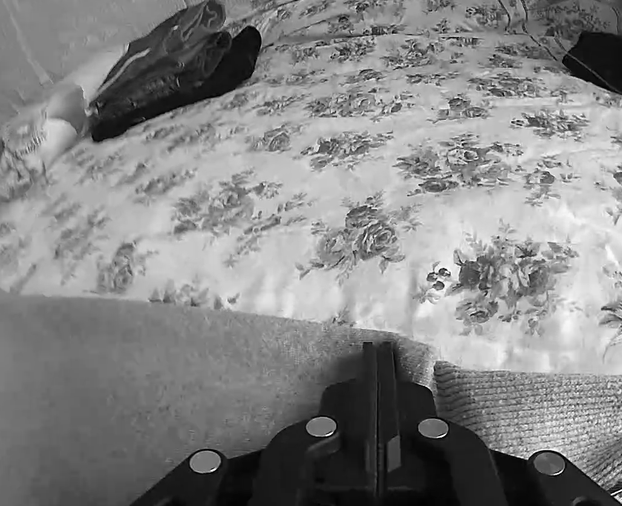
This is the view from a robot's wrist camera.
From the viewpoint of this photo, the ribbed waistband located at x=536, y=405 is 87 mm away.
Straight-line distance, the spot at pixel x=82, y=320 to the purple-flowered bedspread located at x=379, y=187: 185 mm.
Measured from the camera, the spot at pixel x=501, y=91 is 285 mm away.
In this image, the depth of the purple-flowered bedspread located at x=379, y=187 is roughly 217 mm.
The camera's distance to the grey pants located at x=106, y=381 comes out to 141 mm.
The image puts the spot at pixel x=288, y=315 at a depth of 163 mm.
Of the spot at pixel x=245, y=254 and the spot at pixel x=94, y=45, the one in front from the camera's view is the spot at pixel x=245, y=254.
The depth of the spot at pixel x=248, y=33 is 553 mm.
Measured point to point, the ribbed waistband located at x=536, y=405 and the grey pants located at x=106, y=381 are 167 mm apart.
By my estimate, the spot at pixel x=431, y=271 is 157 mm from the camera.
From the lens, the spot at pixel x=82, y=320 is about 169 mm away.
